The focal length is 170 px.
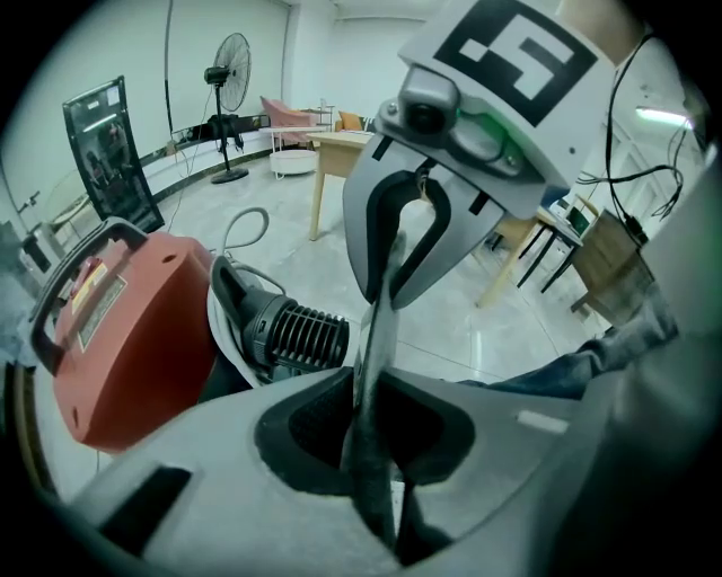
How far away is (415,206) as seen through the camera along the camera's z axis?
4.079 feet

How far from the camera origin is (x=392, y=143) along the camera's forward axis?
8.4 cm

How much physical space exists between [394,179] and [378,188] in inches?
0.46

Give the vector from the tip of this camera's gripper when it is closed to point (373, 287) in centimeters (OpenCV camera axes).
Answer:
(0.1, -5.0, 1.5)

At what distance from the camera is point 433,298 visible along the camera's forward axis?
0.677 metres

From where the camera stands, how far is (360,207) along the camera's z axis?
10.5 cm

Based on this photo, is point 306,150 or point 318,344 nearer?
point 318,344

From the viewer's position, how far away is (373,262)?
0.397 feet

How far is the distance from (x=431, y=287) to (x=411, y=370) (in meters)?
0.374

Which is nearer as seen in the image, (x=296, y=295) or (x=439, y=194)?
(x=439, y=194)

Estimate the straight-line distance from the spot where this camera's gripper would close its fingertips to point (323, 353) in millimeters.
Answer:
35

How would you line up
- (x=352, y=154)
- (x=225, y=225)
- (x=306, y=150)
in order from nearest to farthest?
(x=352, y=154)
(x=225, y=225)
(x=306, y=150)

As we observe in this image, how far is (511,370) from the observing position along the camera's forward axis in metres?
0.495

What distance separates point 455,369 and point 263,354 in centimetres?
59.2

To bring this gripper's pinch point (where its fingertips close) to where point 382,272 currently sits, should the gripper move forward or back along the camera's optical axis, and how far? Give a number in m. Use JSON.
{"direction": "forward", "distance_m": 0.021}

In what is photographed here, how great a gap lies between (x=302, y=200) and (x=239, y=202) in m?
0.469

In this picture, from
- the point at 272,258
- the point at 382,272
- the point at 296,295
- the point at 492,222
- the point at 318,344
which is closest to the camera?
the point at 492,222

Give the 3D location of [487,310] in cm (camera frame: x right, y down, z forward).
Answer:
(57.9, 12.5, 67.3)

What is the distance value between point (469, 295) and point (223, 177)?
2275 millimetres

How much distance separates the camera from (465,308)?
2.183 ft

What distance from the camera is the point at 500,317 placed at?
65.6 cm

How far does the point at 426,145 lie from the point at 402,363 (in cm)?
53.3

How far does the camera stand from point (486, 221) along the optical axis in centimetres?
8.1

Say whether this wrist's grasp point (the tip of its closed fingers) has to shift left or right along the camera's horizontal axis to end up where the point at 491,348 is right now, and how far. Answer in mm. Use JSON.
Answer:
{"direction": "right", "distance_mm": 498}

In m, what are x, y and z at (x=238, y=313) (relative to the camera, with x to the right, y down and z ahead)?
(-0.087, 0.022, 0.104)

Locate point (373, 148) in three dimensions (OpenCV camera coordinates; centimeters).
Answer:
(0.8, -8.4, 8.9)

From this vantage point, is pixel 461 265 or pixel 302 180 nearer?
pixel 461 265
